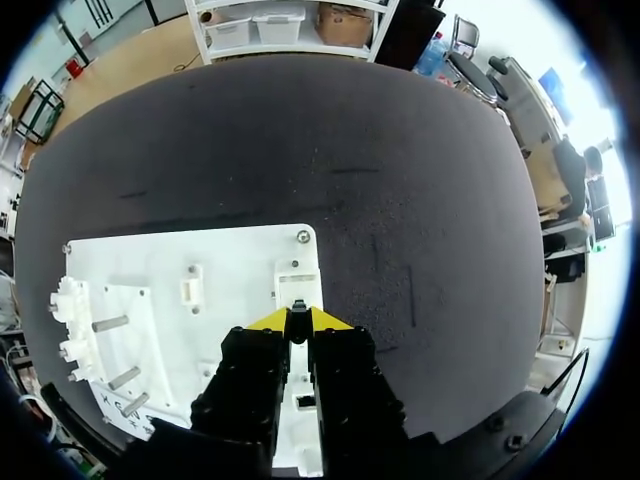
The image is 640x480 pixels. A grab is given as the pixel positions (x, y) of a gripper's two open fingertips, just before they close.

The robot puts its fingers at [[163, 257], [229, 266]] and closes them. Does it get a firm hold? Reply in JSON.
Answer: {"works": false, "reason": "misses"}

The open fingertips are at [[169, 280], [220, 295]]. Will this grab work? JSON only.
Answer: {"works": true}

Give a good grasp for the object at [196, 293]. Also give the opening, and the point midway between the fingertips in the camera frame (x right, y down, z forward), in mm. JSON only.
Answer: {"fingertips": [[174, 290], [213, 293]], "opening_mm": 34, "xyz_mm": [-85, 43, 135]}

